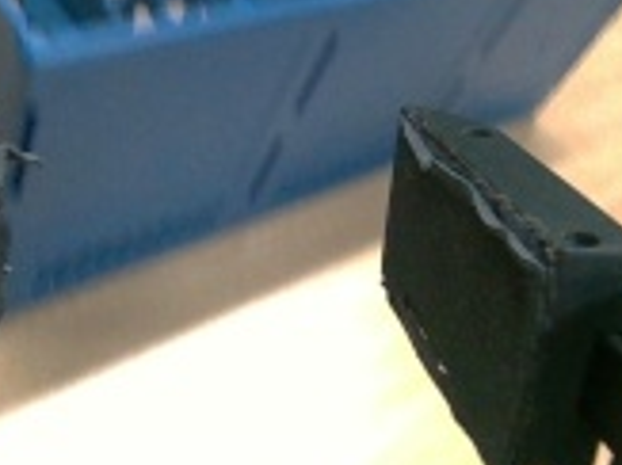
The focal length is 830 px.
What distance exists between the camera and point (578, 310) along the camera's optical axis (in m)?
0.08

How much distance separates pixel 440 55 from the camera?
0.822 ft

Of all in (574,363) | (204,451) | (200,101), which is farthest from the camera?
(204,451)

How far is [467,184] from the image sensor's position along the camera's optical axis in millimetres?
94

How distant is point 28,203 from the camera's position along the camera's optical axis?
17.0 cm

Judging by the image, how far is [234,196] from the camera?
0.23 meters

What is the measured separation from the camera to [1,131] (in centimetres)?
15.4

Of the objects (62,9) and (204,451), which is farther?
(62,9)

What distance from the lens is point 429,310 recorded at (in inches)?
4.05

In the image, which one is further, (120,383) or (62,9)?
(62,9)

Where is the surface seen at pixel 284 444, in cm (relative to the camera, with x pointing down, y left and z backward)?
(5.3, 0.8, -21.5)

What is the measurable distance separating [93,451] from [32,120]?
8.4 centimetres

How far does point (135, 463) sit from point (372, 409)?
70 millimetres

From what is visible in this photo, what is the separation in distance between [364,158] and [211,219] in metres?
0.07

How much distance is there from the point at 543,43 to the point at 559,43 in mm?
14

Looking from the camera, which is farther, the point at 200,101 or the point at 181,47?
the point at 200,101

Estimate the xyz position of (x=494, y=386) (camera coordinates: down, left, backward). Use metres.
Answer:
(0.016, -0.018, -0.091)

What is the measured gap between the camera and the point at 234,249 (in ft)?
0.82

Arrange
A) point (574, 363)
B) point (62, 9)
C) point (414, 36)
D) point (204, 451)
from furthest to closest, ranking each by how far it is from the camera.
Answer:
point (62, 9)
point (414, 36)
point (204, 451)
point (574, 363)

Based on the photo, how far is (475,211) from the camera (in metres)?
0.09

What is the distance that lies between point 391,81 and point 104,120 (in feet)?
0.34

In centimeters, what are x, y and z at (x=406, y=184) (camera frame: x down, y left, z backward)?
(-0.6, -1.1, -10.6)
